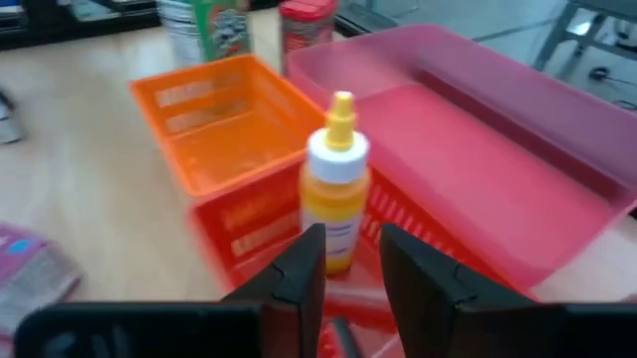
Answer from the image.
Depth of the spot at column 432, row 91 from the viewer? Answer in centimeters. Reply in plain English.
Roughly 37.3 centimetres from the viewpoint.
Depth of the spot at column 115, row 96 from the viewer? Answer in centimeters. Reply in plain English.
Roughly 34.8 centimetres from the viewpoint.
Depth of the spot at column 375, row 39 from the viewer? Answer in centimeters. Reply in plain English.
Roughly 32.5 centimetres from the viewpoint.
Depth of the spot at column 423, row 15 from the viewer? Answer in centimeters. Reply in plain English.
Roughly 293.0 centimetres from the viewpoint.
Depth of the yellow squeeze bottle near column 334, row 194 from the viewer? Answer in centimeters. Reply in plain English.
Roughly 14.9 centimetres from the viewpoint.
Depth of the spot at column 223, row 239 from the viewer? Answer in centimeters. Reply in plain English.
Roughly 19.4 centimetres from the viewpoint.
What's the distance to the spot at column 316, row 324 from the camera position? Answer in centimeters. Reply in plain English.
It's roughly 7.7 centimetres from the lens.
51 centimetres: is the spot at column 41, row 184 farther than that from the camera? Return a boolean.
false
